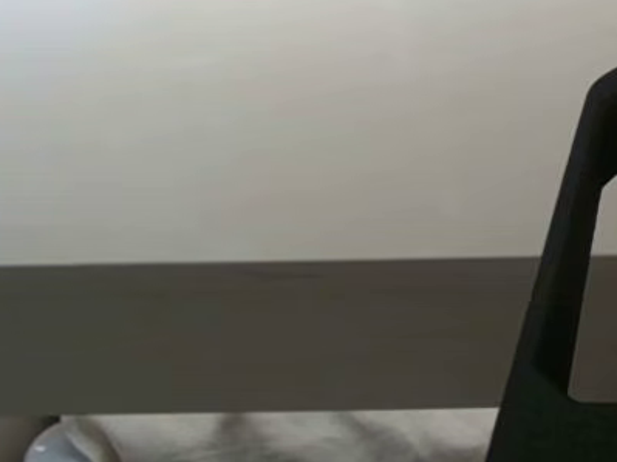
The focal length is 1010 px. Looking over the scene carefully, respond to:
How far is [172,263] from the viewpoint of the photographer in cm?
39.6

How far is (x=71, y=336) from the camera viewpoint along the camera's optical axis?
44.1cm

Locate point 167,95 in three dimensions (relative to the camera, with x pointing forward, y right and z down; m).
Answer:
(0.474, -0.060, -0.061)

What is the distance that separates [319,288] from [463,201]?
62 mm

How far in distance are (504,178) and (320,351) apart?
0.333ft

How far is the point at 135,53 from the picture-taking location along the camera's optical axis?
504mm

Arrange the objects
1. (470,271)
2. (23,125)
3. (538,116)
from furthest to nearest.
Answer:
(23,125)
(538,116)
(470,271)

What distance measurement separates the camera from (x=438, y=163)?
40.8 cm

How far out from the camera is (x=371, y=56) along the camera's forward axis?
469mm

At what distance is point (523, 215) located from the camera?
0.376m

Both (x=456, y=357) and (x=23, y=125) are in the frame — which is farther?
(x=23, y=125)

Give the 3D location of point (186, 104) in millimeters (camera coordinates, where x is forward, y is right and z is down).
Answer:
(467, -51, -56)

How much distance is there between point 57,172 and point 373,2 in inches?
6.54

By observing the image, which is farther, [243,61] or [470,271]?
[243,61]

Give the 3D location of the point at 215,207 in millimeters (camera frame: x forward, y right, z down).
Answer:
(413, -34, -10)

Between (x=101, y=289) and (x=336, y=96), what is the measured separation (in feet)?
0.406

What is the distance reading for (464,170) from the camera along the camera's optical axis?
0.400m

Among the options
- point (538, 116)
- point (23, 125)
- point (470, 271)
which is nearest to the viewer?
point (470, 271)

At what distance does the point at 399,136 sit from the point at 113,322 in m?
0.132

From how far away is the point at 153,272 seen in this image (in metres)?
0.401

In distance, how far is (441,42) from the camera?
0.469m

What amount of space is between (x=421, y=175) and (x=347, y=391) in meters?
0.100

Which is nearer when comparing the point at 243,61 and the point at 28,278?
the point at 28,278
